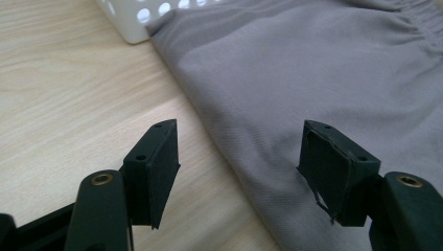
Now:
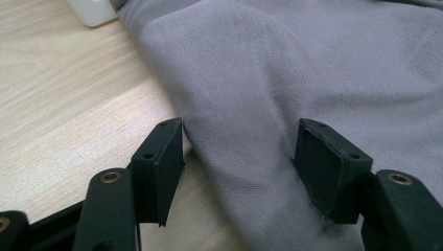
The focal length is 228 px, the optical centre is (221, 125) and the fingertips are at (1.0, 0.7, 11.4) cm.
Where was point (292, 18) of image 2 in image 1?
[301, 47]
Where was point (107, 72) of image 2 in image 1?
[147, 84]
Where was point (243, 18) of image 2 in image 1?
[263, 51]
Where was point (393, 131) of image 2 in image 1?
[384, 142]
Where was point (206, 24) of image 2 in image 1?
[234, 56]
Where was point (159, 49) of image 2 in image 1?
[195, 75]
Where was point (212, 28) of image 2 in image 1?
[239, 60]
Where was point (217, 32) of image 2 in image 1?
[244, 63]
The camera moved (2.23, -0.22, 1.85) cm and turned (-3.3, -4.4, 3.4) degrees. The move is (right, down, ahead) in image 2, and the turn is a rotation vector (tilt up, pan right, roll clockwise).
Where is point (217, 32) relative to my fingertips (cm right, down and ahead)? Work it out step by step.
Match in image 1: (244, 63)
Lens distortion: small
Corrected for the turn = (244, 63) rotated by (3.3, 4.4, -3.4) degrees = (258, 46)
Disparity in x = 258 - 217 = 41 px
Pixels from centre = 258 - 221 = 37 px
Depth = (focal length * move right - pixels from centre * move ahead) / disparity = (228 * 2.23 - 37 * 1.85) / 41 = (508.44 - 68.45) / 41 = 439.99 / 41 = 10.7 cm
Right of the camera = (x - centre x) * depth / focal length = (217 - 221) * 10.7 / 228 = -0.2 cm
Down from the camera = (y - centre y) * depth / focal length = (32 - 125) * 10.7 / 228 = -4.4 cm
Offset = (right, down, depth) - fingertips = (-0.2, -4.4, 10.7) - (1.0, 0.7, 11.4) = (-1.2, -5.1, -0.7) cm
Between the fingers? no
